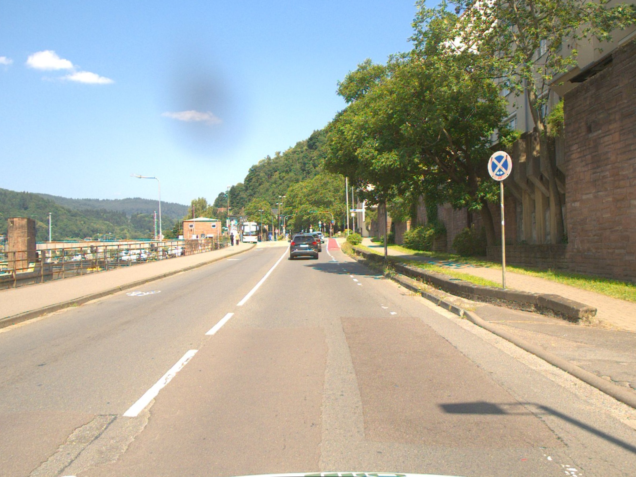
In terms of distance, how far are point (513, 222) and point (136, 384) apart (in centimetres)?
2193

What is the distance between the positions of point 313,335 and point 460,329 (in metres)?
2.50

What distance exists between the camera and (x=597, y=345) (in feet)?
28.8

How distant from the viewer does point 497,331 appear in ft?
33.6

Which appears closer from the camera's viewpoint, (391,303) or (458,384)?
(458,384)

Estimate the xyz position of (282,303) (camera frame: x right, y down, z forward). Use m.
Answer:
(-0.85, 1.45, 15.12)

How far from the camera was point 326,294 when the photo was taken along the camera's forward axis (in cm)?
1691

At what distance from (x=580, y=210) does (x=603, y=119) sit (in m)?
2.62

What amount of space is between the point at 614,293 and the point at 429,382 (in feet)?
26.6

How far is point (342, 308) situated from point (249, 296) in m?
3.89

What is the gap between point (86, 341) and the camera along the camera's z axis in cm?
990

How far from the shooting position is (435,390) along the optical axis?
21.2ft

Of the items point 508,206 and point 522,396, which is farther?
point 508,206

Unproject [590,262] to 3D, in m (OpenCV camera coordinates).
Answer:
(7.43, 0.62, 17.44)

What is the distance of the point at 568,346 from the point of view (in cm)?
868

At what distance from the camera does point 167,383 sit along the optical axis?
673 centimetres

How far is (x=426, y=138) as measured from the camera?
82.6ft

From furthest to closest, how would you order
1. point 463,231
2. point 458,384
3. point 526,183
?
1. point 463,231
2. point 526,183
3. point 458,384

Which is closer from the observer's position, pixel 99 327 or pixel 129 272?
pixel 99 327

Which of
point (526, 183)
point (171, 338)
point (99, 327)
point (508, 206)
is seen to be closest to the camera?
point (171, 338)

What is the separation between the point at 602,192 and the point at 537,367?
1047 cm

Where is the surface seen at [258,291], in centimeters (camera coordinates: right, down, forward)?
(-171, 144, 1855)

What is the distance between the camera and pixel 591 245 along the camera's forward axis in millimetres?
17362
